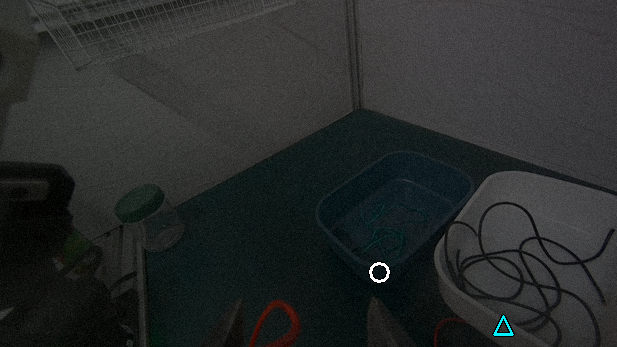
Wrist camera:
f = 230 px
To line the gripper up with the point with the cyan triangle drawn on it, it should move 7.8 inches right and 5.5 inches down.
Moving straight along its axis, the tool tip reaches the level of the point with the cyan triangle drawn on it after 3.2 inches.
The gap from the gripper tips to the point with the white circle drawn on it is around 9.7 inches.
